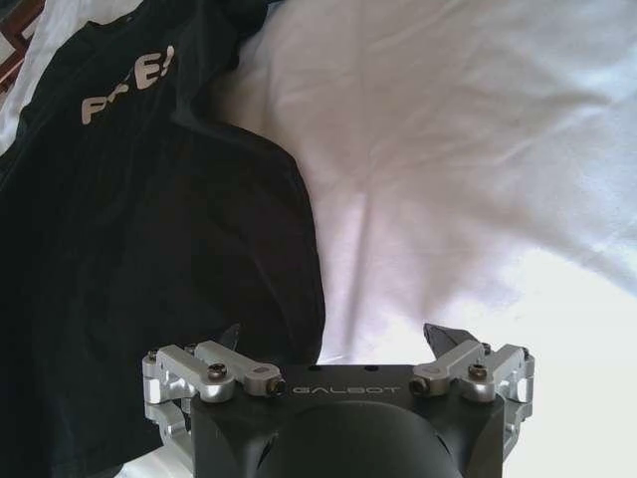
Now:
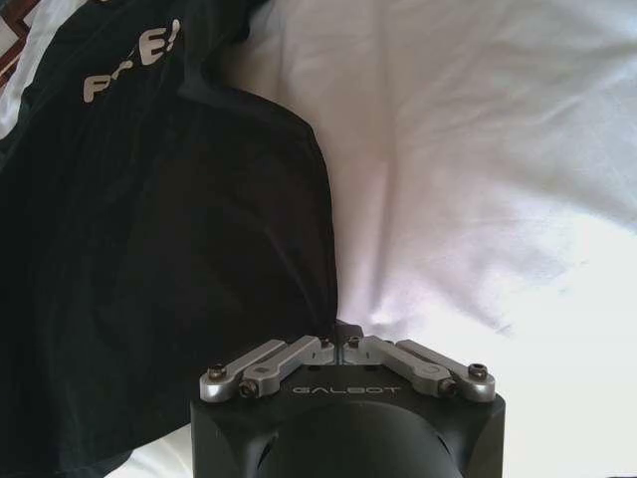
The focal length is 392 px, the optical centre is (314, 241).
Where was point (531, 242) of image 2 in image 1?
[491, 272]
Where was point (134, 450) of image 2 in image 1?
[125, 464]
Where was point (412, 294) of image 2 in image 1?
[384, 318]
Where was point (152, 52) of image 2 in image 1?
[147, 76]
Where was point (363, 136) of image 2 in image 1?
[342, 168]
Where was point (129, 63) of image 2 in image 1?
[125, 87]
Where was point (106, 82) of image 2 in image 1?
[103, 104]
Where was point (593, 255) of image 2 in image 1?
[544, 286]
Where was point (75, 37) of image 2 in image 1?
[73, 59]
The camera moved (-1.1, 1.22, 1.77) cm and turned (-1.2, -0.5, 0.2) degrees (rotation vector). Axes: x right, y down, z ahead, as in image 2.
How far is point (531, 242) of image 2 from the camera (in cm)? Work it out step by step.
Same point in image 1: (491, 272)
Lens distortion: small
Corrected for the turn = (491, 272) rotated by (1.2, 0.5, -0.2) degrees = (495, 263)
Disparity in x = 495 − 531 = -36 px
Pixels from centre = 495 − 314 = 181 px
Depth = (focal length × move right − pixels from centre × move ahead) / disparity = (392 × (-1.1) − 181 × 1.77) / (-36) = (-431.2 − 320.37) / (-36) = -751.57 / (-36) = 20.9 cm
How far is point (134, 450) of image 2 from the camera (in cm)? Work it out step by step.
Same point in image 1: (125, 464)
Lens distortion: small
Corrected for the turn = (125, 464) rotated by (1.2, 0.5, -0.2) degrees = (132, 453)
Disparity in y = 453 − 450 = 3 px, too small to triangulate
Depth by eye ≈ 30.1 cm
